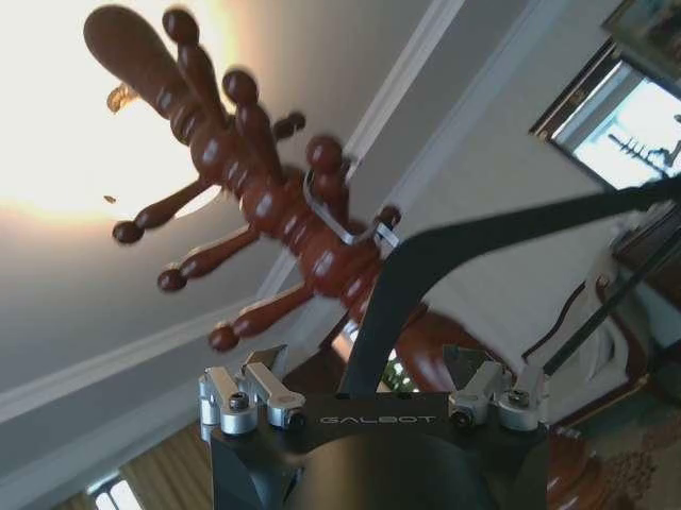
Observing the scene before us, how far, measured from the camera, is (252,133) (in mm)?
339

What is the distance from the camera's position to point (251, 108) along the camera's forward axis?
0.331 m

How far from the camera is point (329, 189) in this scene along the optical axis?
0.984 feet

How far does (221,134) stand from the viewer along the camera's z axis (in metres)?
0.411

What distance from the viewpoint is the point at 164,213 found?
43.7cm

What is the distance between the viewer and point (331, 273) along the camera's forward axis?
1.210ft

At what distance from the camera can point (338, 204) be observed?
31.1 cm

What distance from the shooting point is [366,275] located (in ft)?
1.222

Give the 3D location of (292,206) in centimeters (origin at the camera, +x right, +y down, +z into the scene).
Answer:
(-4.8, -4.9, 38.7)

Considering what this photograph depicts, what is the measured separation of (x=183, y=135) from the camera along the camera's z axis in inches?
16.77
